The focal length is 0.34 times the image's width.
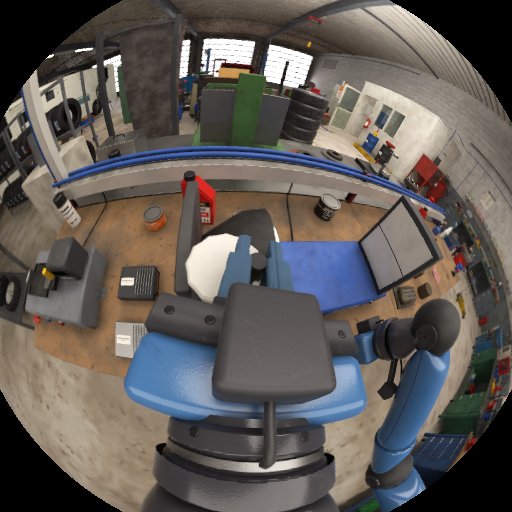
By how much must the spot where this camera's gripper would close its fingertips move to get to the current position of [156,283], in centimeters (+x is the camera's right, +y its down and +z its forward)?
(-30.0, 8.7, 30.1)

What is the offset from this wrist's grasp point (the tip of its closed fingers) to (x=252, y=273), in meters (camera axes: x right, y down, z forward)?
(-0.004, 0.018, -0.024)

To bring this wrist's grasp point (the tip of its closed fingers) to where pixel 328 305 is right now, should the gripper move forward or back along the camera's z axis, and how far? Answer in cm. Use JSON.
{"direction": "forward", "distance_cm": 29.3}

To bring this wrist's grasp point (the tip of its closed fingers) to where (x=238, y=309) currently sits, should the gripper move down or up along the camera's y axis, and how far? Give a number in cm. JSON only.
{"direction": "down", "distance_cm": 2.0}

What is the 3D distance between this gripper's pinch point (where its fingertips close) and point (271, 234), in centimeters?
10.7

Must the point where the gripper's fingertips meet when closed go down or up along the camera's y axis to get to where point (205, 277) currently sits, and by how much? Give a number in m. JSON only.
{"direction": "down", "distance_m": 0.025}

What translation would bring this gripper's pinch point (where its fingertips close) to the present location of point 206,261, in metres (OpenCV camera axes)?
(-0.050, 0.010, 0.009)

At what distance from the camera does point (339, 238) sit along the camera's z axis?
71.4 centimetres

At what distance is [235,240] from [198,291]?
2.64 inches

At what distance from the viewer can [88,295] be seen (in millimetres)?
342

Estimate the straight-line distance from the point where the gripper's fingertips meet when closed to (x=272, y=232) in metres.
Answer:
0.11

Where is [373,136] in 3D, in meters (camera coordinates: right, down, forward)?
(3.654, -3.716, 3.620)

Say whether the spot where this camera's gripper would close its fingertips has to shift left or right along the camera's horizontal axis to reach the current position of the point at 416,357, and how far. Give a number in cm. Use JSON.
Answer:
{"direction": "right", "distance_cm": 19.0}

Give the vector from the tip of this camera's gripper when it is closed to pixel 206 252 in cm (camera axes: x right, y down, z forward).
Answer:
(-5.2, 0.1, 1.4)

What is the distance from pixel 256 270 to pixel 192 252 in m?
0.08

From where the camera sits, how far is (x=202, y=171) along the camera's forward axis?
1.867 feet

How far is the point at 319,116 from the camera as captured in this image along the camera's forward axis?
6.497 ft

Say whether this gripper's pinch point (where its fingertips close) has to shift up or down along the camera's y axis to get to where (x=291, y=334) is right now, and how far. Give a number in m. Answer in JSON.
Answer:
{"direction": "down", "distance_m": 0.026}

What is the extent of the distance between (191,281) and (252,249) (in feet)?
0.23

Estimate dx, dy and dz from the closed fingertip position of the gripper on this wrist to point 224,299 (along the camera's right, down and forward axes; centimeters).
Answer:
(-1.7, 2.7, -7.3)
